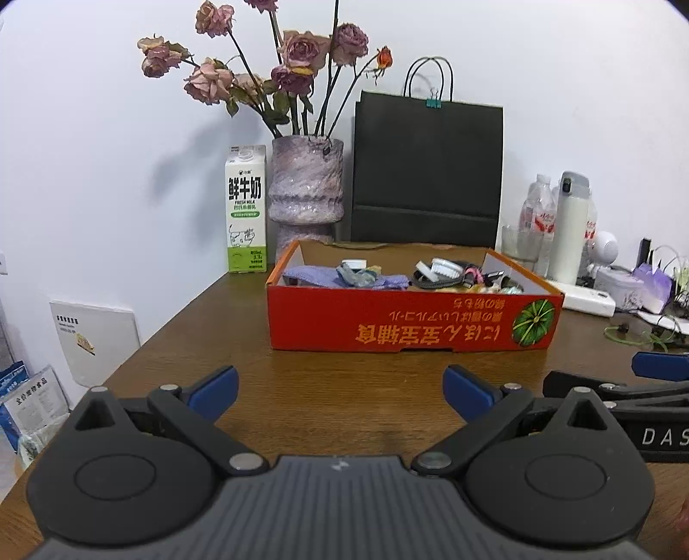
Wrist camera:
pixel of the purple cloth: (314, 275)
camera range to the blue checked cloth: Not visible.
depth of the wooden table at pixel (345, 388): 0.27 m.
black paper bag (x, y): (426, 172)
